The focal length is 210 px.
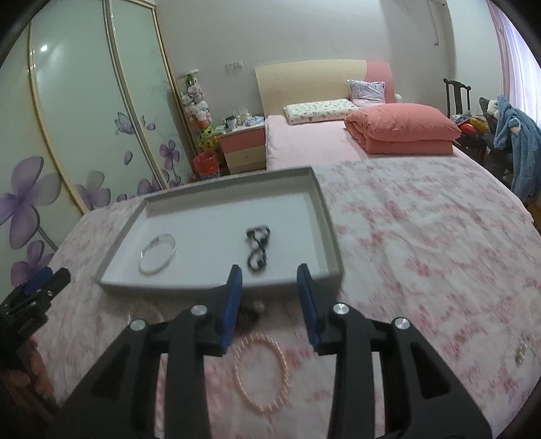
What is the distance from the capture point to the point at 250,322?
0.582ft

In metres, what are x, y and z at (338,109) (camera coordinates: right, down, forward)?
(0.596, -0.954, 1.544)

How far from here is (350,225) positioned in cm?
25.4

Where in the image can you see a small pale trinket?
(520, 353)

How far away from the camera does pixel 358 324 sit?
6.6 cm

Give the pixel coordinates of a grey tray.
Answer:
(325,215)

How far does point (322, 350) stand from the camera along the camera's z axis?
0.208ft

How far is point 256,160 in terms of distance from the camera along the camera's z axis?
200.1 centimetres

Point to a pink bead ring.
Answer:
(260, 372)

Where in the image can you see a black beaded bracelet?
(260, 249)

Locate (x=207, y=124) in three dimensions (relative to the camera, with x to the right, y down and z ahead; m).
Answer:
(-0.649, -0.991, 1.926)

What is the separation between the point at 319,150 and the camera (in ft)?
3.855

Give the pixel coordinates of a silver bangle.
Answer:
(157, 254)

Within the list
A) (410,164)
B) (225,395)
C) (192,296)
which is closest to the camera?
(225,395)

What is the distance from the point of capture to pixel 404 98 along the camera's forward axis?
69.40 inches

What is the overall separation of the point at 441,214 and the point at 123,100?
70.63 inches

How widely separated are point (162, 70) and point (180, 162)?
1.065 m

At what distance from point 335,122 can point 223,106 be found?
1.191 m

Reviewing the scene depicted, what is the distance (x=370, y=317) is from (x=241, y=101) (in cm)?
225.7

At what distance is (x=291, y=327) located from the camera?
0.171 metres

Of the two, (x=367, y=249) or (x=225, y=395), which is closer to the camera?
(x=225, y=395)
